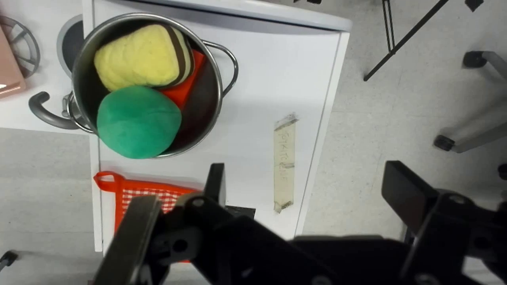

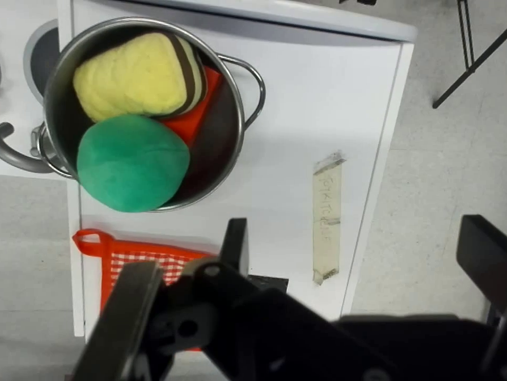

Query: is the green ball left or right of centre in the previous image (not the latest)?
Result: Left
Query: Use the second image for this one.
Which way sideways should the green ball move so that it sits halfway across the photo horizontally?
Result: Right
